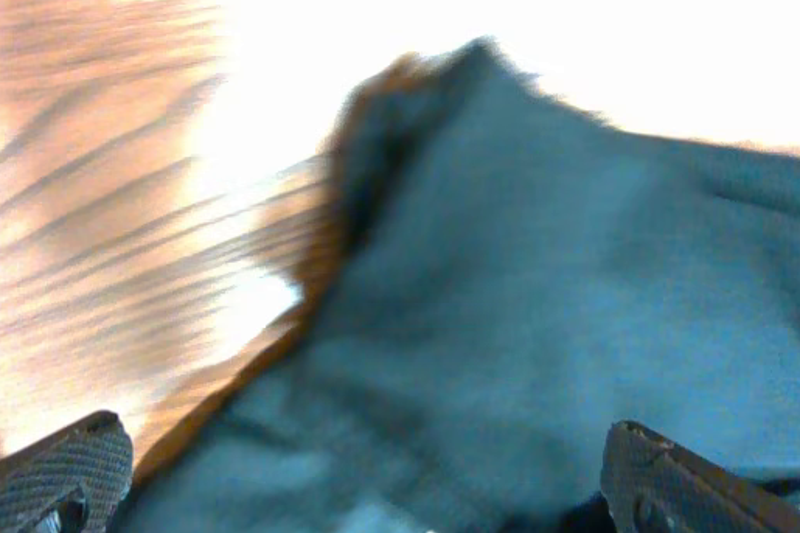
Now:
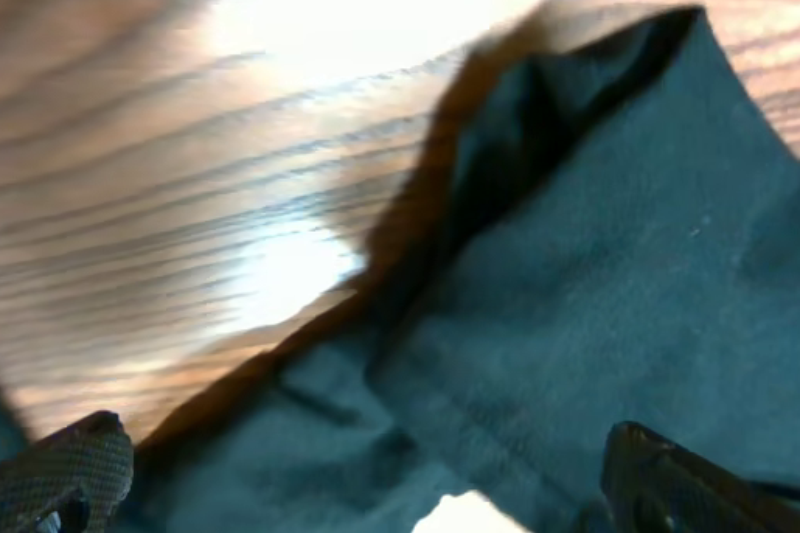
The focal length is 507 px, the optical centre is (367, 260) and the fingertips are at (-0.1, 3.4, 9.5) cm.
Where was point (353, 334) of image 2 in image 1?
[290, 364]
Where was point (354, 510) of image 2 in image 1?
out of view
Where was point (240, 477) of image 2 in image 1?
[202, 509]
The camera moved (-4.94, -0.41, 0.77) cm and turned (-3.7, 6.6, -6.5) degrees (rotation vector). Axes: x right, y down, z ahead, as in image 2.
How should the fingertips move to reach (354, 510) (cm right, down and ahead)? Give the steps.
Same point in image 1: out of view, so can't triangulate
Depth ≈ 21.7 cm
Right of the camera = (x - centre x) × depth / focal length = (354 - 367) × 21.7 / 507 = -0.6 cm
Down from the camera = (y - centre y) × depth / focal length = (510 - 260) × 21.7 / 507 = 10.7 cm
Offset = (right, down, depth) - fingertips = (-0.6, 10.7, 21.7) - (-0.1, 3.4, 9.5) = (-0.5, 7.3, 12.2) cm
Between the fingers? no
